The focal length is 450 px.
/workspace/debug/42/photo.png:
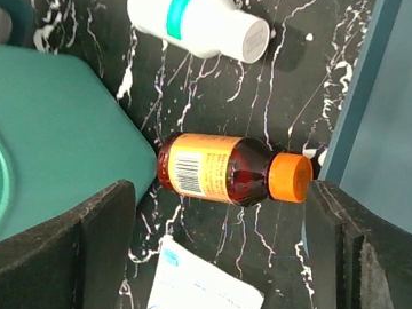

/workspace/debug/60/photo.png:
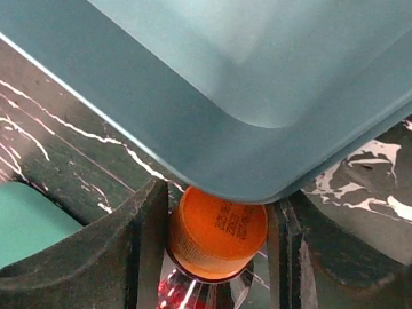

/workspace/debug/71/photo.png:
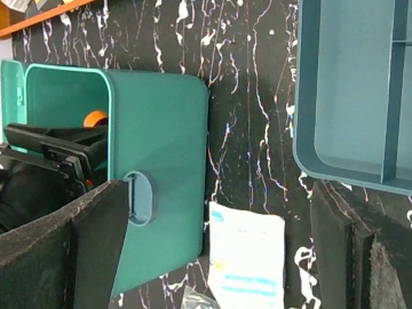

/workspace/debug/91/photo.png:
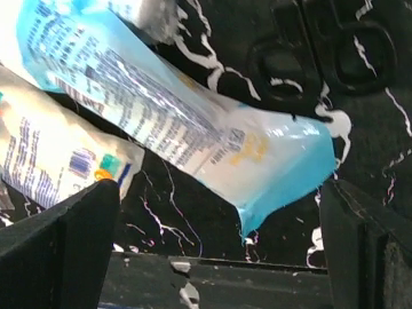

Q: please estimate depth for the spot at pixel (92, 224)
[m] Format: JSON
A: {"estimate_m": 0.126}
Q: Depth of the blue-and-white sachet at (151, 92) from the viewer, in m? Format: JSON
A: {"estimate_m": 0.170}
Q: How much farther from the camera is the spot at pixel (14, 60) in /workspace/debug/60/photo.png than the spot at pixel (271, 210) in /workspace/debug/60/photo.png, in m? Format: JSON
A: {"estimate_m": 0.049}
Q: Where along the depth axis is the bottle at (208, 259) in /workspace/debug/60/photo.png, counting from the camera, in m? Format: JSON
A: {"estimate_m": 0.131}
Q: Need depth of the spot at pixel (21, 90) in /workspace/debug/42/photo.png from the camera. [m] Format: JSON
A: {"estimate_m": 0.309}
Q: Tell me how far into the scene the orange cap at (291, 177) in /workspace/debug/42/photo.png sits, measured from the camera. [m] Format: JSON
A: {"estimate_m": 0.256}
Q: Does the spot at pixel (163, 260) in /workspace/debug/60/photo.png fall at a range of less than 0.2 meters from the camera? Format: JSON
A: {"estimate": true}
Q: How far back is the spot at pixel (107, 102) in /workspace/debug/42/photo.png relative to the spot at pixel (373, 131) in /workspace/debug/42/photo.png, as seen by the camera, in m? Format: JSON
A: {"estimate_m": 0.107}
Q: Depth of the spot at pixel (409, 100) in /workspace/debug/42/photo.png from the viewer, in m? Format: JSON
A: {"estimate_m": 0.243}
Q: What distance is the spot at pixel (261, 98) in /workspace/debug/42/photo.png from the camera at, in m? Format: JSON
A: {"estimate_m": 0.304}
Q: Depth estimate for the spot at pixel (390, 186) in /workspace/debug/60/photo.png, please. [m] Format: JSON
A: {"estimate_m": 0.131}
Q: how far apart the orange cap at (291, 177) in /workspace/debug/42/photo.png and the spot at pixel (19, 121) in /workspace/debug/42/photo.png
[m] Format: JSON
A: {"estimate_m": 0.168}
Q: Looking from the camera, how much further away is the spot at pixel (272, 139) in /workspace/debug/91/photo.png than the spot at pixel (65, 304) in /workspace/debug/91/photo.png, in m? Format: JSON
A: {"estimate_m": 0.067}
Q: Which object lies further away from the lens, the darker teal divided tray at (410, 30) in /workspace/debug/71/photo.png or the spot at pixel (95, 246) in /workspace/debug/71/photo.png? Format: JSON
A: {"estimate": "darker teal divided tray at (410, 30) in /workspace/debug/71/photo.png"}
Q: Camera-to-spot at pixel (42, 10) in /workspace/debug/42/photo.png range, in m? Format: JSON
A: {"estimate_m": 0.447}
